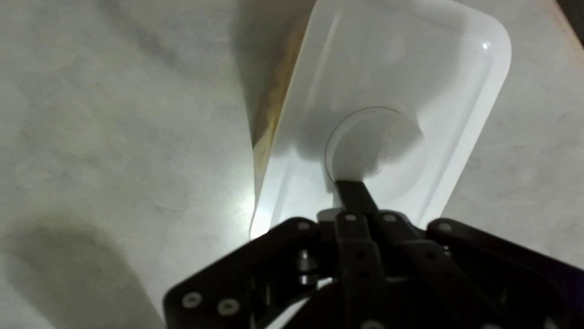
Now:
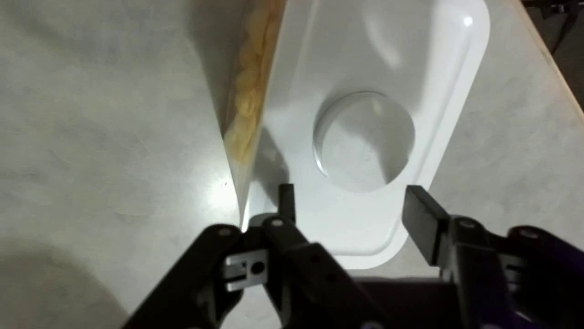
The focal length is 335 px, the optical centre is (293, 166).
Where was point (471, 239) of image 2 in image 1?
on the gripper
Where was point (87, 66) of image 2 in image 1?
[149, 68]
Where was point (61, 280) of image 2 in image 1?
[99, 261]
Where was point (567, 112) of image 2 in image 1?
out of view
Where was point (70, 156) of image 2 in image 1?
[123, 147]
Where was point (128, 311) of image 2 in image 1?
[153, 302]
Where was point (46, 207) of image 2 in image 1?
[97, 191]
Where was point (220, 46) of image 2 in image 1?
[266, 59]
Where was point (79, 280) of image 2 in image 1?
[114, 264]
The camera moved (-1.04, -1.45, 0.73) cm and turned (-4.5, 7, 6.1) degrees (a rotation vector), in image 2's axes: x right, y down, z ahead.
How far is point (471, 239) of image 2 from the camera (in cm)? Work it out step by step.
Match in image 1: it moves with the camera, so can't triangulate
Depth by eye ~ 11.4 cm
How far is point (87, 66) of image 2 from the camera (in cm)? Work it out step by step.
Match in image 1: (149, 68)
Lens distortion: small
With the camera's turn undone = (149, 68) rotated by (4.5, -7, -6.1) degrees = (81, 51)
Parallax in y = 51 - 66 = -15 px
Pixels from centre = 51 - 166 = -115 px
Depth = (focal length * move down - pixels from centre * move ahead) / parallax = (335 * (-1.45) - (-115) * 0.73) / (-15) = (-485.75 - (-83.95)) / (-15) = -401.8 / (-15) = 26.8 cm
